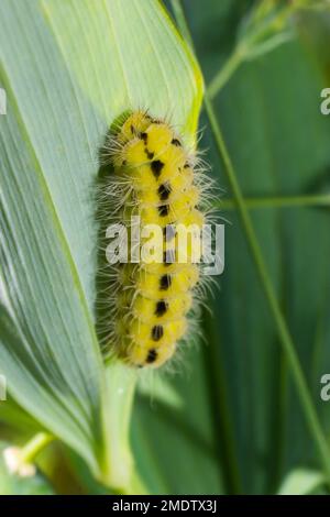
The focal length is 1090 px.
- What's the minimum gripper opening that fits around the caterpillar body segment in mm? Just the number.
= 7
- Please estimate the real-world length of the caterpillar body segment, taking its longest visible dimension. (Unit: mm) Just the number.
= 19
